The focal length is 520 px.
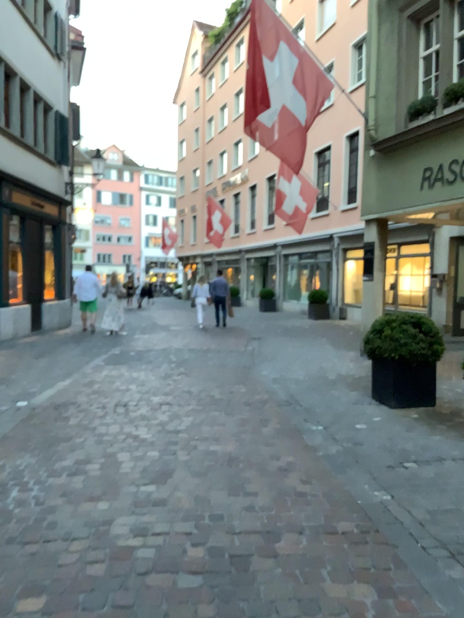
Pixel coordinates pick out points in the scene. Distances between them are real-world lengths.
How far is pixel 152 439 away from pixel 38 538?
1.61 metres

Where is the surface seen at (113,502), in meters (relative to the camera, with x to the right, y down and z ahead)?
(-0.67, 1.14, 2.97)

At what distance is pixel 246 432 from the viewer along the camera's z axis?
4410 mm

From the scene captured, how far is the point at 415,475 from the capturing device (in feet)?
11.8

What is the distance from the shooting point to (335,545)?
2.59 m

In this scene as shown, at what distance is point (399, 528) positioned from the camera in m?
2.83

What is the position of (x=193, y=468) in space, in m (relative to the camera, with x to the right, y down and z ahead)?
(-0.26, 1.13, 3.52)

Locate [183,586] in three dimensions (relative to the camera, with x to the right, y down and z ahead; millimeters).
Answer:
(-199, 1198, 2186)

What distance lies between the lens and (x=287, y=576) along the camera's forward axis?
7.51 ft

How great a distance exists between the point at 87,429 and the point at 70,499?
1.40m

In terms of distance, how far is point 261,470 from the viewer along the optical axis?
3.54 metres

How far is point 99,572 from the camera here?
2.26 m

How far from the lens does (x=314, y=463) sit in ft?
12.3

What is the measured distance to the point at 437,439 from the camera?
14.3ft
